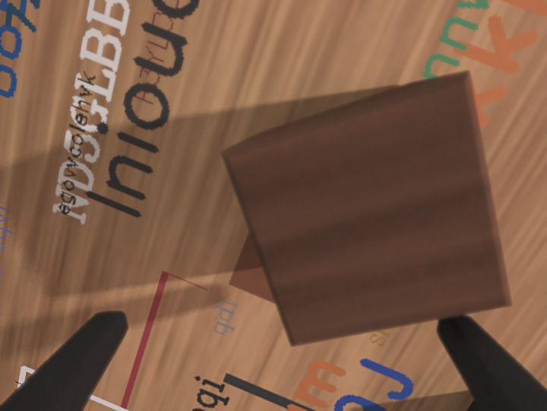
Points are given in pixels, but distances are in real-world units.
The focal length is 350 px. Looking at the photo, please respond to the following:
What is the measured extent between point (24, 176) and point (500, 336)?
0.554ft

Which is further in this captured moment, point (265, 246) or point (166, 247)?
point (166, 247)

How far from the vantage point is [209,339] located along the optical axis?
0.431ft

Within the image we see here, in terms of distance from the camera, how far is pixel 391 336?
0.120m

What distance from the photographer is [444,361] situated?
12.0 centimetres

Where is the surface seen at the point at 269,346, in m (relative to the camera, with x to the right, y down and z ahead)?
(-0.002, 0.051, 0.128)

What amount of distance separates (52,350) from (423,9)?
17.7 cm

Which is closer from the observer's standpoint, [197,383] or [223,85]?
[223,85]

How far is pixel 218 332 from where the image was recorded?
13.0cm

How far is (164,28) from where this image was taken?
0.102m

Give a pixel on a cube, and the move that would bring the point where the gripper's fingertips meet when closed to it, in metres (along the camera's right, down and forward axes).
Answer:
(374, 212), offset (0.017, -0.026, -0.018)

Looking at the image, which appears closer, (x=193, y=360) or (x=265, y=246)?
(x=265, y=246)

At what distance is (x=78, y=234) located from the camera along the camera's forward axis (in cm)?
12.6

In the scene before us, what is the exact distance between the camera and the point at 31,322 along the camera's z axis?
141 millimetres

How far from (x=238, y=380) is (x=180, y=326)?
3.1cm

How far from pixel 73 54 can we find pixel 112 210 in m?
0.050

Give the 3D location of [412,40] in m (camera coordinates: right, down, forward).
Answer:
(0.037, -0.044, 0.094)

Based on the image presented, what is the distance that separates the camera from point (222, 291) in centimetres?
12.5
